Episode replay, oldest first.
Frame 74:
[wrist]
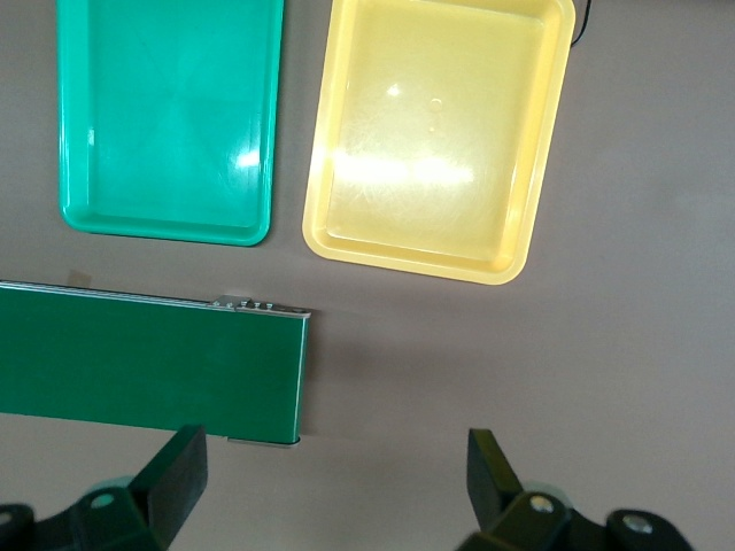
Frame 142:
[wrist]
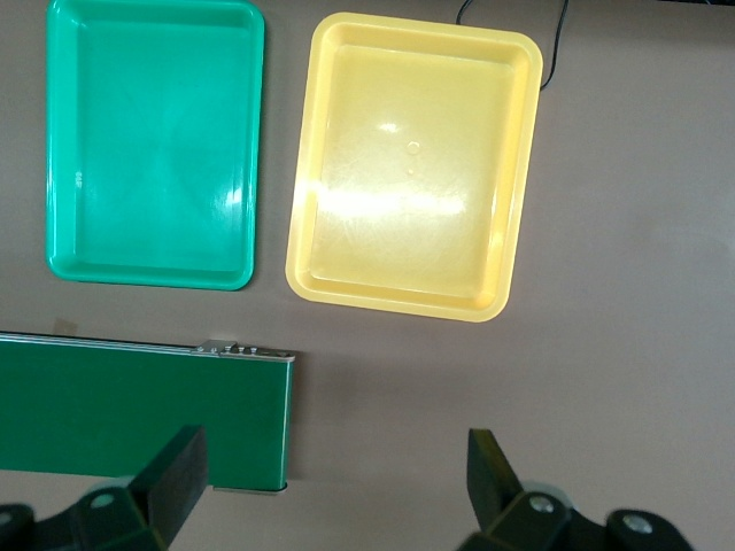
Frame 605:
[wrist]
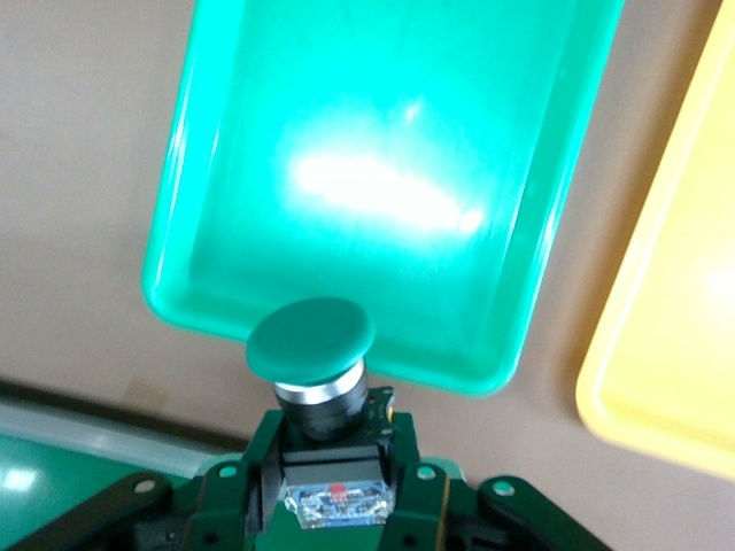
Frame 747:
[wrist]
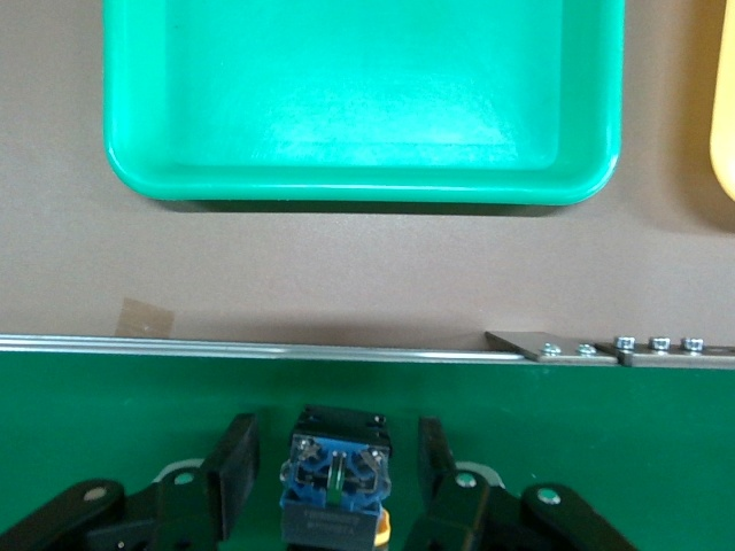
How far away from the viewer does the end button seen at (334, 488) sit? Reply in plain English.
The image puts the end button seen at (334, 488) at a depth of 12.8 cm.
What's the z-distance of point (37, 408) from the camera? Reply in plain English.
Point (37, 408) appears at a camera distance of 17.1 cm.
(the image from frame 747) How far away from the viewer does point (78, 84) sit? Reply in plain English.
The scene depth at point (78, 84) is 23.8 cm.
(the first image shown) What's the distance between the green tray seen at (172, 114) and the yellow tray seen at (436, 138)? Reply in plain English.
A straight line from the green tray seen at (172, 114) to the yellow tray seen at (436, 138) would be 31.8 cm long.
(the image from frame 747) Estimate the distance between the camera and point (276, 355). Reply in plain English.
Relative to the camera, point (276, 355) sits at a depth of 17.3 cm.
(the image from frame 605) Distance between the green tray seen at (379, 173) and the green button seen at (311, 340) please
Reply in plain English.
The green tray seen at (379, 173) and the green button seen at (311, 340) are 19.0 cm apart.
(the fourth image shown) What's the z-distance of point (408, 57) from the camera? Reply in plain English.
From where the picture was taken, point (408, 57) is about 23.7 cm away.
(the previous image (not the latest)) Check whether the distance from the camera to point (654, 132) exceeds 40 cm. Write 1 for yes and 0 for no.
0
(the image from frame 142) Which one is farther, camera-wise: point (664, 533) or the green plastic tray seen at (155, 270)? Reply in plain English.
Of point (664, 533) and the green plastic tray seen at (155, 270), the more remote from the camera is the green plastic tray seen at (155, 270).
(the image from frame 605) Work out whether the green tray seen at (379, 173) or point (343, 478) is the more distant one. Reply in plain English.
Out of the green tray seen at (379, 173) and point (343, 478), the one further from the camera is the green tray seen at (379, 173).
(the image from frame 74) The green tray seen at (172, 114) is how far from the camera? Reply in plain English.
The distance from the camera to the green tray seen at (172, 114) comes out to 53.0 cm.
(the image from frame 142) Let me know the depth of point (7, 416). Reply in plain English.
The distance from the camera to point (7, 416) comes out to 49.6 cm.
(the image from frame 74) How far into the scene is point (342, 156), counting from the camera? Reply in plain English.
Point (342, 156) is at a depth of 53.2 cm.
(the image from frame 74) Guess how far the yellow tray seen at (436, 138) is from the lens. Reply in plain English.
The distance from the camera to the yellow tray seen at (436, 138) comes out to 52.7 cm.
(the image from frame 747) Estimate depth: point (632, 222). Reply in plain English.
The distance from the camera to point (632, 222) comes out to 24.0 cm.
